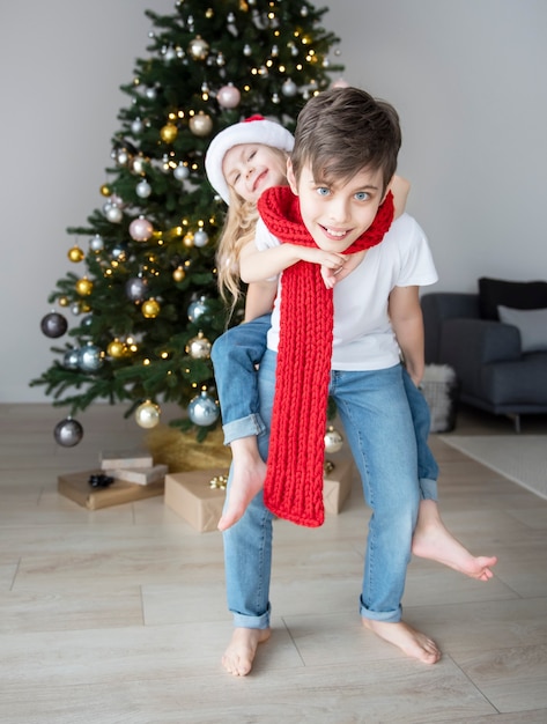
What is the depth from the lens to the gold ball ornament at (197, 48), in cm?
228.7
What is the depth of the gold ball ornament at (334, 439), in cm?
216.6
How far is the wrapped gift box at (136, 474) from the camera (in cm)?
235.1
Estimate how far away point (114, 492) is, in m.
2.28
